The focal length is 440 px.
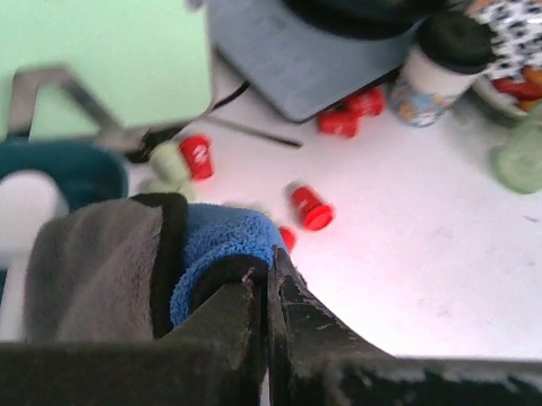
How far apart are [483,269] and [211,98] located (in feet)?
1.110

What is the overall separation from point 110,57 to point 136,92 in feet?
0.133

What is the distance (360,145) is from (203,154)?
195mm

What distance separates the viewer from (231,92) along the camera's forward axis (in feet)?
1.812

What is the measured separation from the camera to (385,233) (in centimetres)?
48.6

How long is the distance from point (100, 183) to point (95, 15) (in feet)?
0.525

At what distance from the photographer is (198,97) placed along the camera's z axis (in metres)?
0.453

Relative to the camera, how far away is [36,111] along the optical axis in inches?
15.71

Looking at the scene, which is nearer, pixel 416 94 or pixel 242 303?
pixel 242 303

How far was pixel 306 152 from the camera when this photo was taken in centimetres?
52.4

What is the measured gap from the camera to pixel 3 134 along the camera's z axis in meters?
0.402

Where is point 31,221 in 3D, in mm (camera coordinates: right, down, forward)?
(-215, 16, 381)

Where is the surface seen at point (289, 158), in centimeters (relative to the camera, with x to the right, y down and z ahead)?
(2.0, -5.1, 51.6)

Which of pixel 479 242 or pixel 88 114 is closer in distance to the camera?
pixel 88 114

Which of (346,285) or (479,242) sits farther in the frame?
(479,242)

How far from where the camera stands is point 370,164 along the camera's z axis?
52.9 cm

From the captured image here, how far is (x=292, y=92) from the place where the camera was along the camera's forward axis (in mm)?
504
